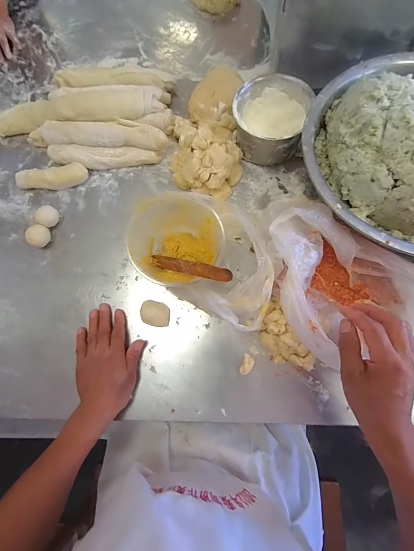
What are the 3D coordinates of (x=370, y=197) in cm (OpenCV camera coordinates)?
(26.6, -12.9, 42.5)

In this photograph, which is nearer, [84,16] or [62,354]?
[62,354]

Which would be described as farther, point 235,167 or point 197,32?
point 197,32

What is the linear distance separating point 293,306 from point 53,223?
1.677ft

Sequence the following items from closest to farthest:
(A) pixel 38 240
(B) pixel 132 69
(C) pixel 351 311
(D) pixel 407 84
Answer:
(C) pixel 351 311 < (D) pixel 407 84 < (A) pixel 38 240 < (B) pixel 132 69

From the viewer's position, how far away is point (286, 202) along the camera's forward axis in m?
0.44

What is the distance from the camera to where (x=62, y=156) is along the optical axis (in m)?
0.55

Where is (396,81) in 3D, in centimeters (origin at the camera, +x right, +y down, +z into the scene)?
(30.3, -31.3, 41.0)

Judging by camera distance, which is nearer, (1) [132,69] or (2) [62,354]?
(2) [62,354]

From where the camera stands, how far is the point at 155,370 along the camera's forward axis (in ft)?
1.55

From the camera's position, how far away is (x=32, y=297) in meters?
0.52

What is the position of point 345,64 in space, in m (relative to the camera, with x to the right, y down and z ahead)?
(0.273, -0.420, 0.501)

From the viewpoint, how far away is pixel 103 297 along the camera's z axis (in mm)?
510

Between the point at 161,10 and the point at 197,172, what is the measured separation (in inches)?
23.13

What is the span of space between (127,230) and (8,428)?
54.00 inches

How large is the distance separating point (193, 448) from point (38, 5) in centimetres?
126.1

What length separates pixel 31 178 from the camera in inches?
21.51

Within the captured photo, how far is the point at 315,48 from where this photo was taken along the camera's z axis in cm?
49.2

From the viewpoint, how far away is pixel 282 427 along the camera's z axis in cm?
52.9

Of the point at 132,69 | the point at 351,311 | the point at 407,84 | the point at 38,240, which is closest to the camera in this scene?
the point at 351,311

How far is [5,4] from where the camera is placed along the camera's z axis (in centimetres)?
69.6

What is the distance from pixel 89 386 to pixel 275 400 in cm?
31.4

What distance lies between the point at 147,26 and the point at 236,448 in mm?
1077
